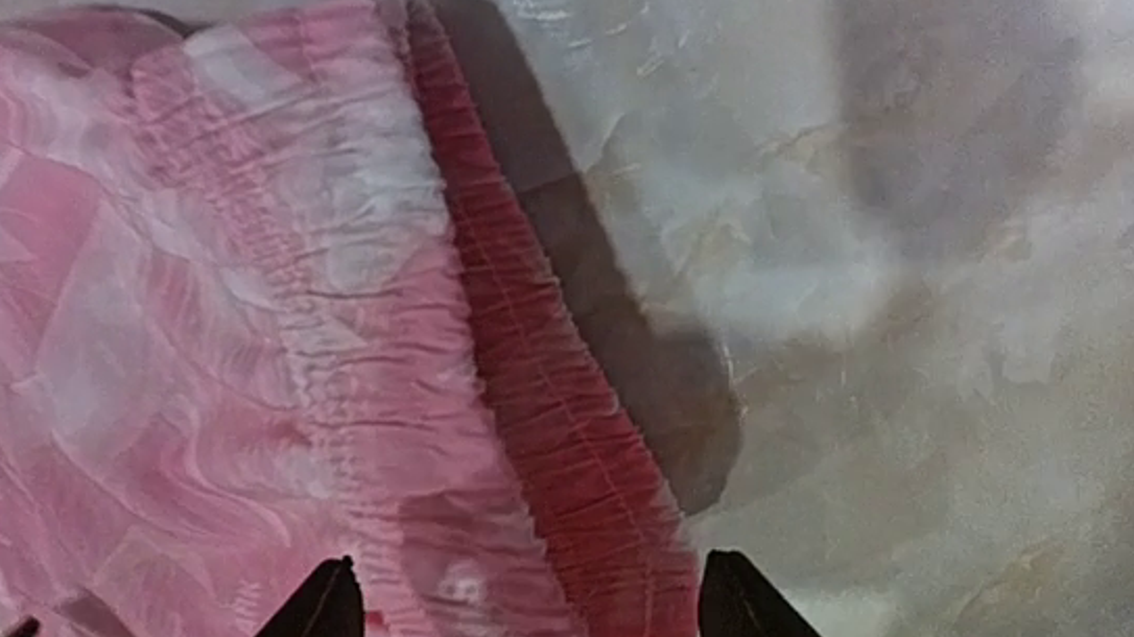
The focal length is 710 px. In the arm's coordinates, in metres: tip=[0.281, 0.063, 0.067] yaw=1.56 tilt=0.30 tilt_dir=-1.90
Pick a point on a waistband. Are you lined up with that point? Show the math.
Waistband: at (500, 356)
Going straight down, the gripper lands at: (547, 554)
Gap right in the image ≈ -0.018 m
Gap up in the image ≈ 0.014 m
Image right, in the arm's axes = (cos(yaw), sin(yaw)) = (cos(1.56), sin(1.56)) = (0.011, 1.000)
Image up, in the arm's axes = (-sin(yaw), cos(yaw)) = (-1.000, 0.011)
Move = gap right × image right + gap up × image up = -0.018 × (0.011, 1.000) + 0.014 × (-1.000, 0.011) = (-0.014, -0.018) m
New position = tip + move = (0.281, 0.063) + (-0.014, -0.018) = (0.267, 0.045) m
Length of the move = √((-0.014)² + (-0.018)²) = 0.023 m
Lined up (within 0.02 m)? 0.023 ≥ 0.02, so no
